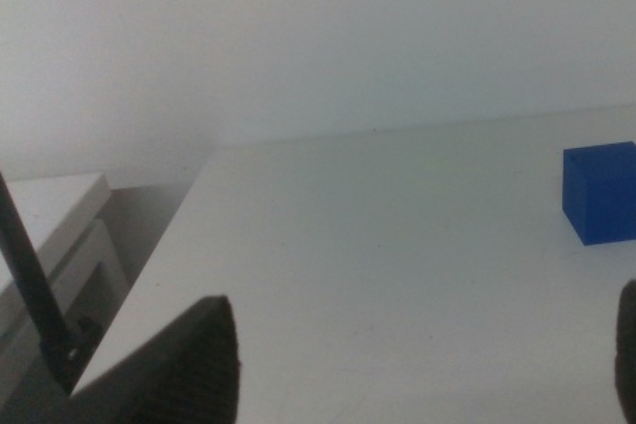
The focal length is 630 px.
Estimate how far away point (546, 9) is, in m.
0.599
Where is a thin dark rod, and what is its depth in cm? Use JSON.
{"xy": [3, 202], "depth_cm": 42.3}
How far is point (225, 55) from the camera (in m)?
0.615
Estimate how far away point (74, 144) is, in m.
0.656
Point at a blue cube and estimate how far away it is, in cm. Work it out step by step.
Position in the image: (611, 175)
Edge pixels: (606, 145), (618, 241)
Apparent span = √((618 - 606)² + (241 - 145)²) = 97 px
True span ≈ 6.8 cm
Distance from the camera = focal length × true span / apparent span = 630 × 6.8 / 97 = 44.2 cm
